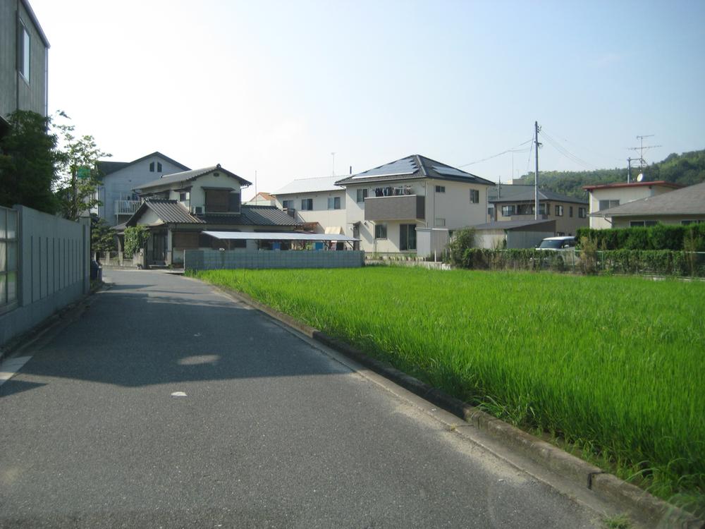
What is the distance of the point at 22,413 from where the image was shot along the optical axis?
5305 millimetres

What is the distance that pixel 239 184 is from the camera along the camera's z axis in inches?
1773

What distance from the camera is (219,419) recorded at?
5.20 m

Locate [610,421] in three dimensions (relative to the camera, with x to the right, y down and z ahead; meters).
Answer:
(1.67, 1.02, 4.03)

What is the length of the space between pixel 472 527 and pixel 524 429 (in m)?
1.55

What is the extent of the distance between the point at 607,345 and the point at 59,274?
10684 mm

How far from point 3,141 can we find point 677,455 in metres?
13.8

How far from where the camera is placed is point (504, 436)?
470 cm

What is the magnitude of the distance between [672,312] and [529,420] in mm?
6240

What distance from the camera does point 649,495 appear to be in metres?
3.38

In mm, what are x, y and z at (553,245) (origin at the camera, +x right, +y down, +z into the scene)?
(10381, -1003, 32156)

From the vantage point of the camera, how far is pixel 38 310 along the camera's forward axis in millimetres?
10352

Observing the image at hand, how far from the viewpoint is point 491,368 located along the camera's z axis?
552 centimetres

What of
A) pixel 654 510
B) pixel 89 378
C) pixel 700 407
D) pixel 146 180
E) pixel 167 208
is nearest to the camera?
pixel 654 510

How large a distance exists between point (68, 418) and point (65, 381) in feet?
5.11

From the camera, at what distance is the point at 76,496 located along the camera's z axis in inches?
141

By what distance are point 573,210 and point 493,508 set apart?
53.6 m

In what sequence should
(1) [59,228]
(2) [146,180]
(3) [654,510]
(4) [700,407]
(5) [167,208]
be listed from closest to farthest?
(3) [654,510]
(4) [700,407]
(1) [59,228]
(5) [167,208]
(2) [146,180]

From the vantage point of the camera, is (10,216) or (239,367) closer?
(239,367)

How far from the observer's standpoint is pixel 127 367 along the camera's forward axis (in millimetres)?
7289

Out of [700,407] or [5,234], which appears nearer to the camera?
[700,407]

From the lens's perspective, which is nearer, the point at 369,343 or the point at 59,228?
the point at 369,343

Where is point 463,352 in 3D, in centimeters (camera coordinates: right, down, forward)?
(112, 88, 626)
